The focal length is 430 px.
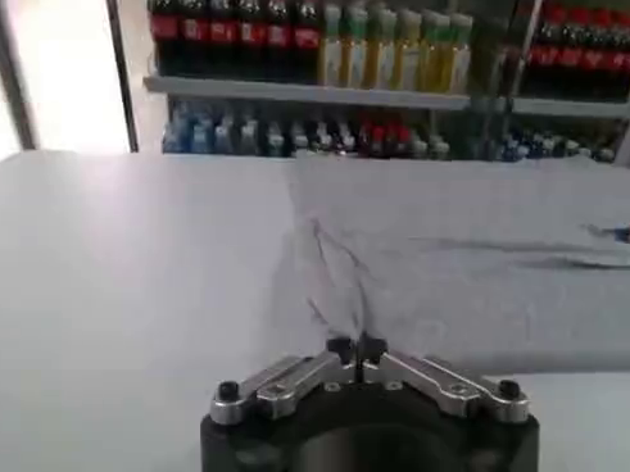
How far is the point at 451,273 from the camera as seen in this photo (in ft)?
0.916

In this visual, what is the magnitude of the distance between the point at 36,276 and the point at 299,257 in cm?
16.5

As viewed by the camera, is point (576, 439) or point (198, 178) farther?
point (198, 178)

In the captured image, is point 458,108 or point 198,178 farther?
point 458,108

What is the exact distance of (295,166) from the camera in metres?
0.452

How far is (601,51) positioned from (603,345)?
1.295 m

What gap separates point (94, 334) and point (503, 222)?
1.055ft

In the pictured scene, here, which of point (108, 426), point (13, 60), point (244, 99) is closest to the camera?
point (108, 426)

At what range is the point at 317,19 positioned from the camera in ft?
3.642

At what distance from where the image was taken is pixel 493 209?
389 mm

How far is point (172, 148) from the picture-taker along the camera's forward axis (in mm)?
1206

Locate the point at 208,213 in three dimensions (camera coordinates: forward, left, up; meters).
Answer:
(0.350, 0.087, 0.018)

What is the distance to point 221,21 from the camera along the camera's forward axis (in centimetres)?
107.0

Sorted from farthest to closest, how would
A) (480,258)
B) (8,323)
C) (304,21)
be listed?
1. (304,21)
2. (480,258)
3. (8,323)

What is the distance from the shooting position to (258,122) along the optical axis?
131.3 cm

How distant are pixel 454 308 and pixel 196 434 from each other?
0.155 m

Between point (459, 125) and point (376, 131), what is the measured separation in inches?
10.36

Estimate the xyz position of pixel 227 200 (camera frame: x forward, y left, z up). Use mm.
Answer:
(373, 76, 31)

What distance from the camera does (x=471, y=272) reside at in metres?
0.283

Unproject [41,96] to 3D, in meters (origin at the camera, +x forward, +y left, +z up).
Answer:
(1.712, 1.082, 0.551)

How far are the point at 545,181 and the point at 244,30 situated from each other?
0.891 metres

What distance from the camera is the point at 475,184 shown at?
44.0cm

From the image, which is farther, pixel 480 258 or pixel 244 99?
pixel 244 99
